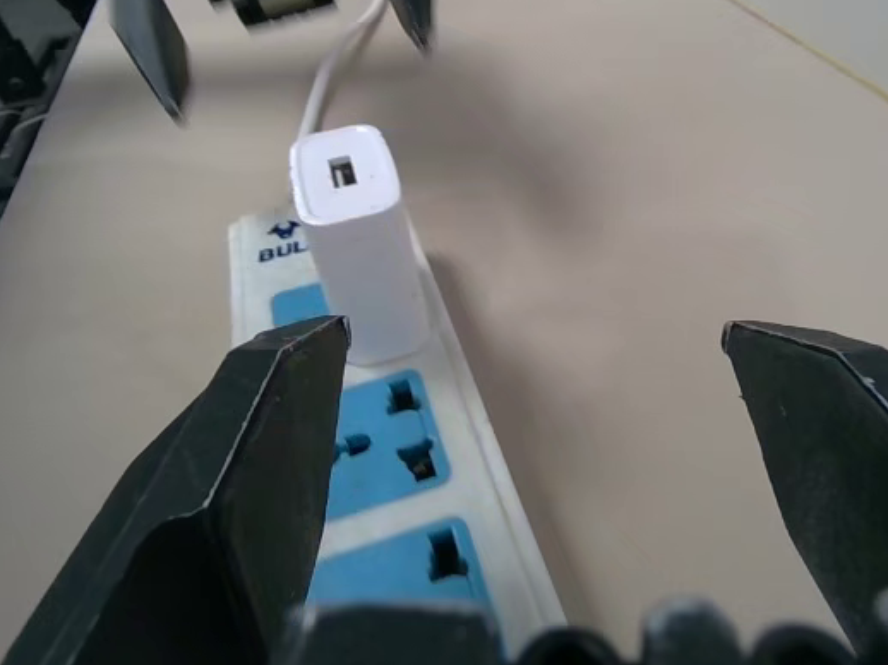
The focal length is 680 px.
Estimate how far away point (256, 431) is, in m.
0.065
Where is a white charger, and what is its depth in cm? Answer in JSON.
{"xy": [347, 191], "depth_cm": 15.8}
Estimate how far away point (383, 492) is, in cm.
15.1
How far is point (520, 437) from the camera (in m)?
0.188
